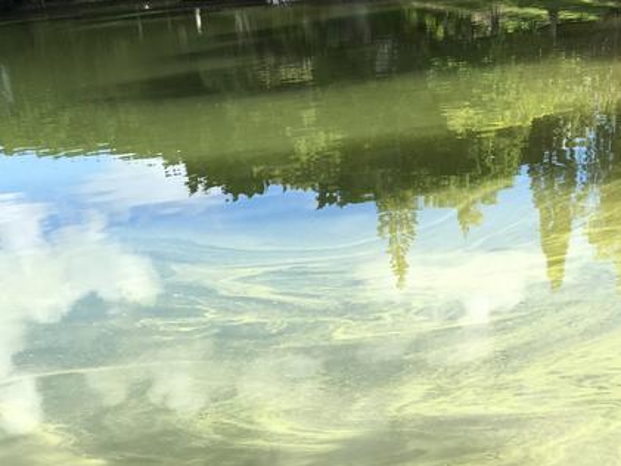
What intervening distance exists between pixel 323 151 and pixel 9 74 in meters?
14.7

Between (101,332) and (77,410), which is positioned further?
(101,332)

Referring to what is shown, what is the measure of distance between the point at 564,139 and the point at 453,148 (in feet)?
4.58

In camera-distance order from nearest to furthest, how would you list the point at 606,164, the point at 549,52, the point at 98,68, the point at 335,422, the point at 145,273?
the point at 335,422 < the point at 145,273 < the point at 606,164 < the point at 549,52 < the point at 98,68

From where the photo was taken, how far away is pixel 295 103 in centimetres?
1392

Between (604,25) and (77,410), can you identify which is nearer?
(77,410)

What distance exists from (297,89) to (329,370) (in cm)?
1052

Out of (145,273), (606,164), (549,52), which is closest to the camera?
(145,273)

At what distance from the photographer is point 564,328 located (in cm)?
554

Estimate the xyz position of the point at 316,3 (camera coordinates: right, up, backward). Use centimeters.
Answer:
(28, 1083, -3806)

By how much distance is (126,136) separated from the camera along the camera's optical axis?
13051 millimetres

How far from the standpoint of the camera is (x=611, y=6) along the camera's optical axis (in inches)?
908

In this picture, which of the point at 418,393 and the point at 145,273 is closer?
the point at 418,393

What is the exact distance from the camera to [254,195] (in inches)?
368

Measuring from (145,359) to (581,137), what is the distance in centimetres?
652

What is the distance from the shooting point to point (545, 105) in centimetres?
1192

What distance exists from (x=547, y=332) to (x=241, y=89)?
11400mm

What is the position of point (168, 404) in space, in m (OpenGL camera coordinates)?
(-0.90, -1.10, -5.25)

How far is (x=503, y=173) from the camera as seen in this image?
9100 mm

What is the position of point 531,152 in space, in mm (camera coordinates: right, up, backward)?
(2696, 980, -9707)

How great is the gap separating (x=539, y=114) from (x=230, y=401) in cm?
783

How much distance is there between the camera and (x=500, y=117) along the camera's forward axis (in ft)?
38.1

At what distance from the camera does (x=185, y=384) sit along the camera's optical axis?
5.46 metres
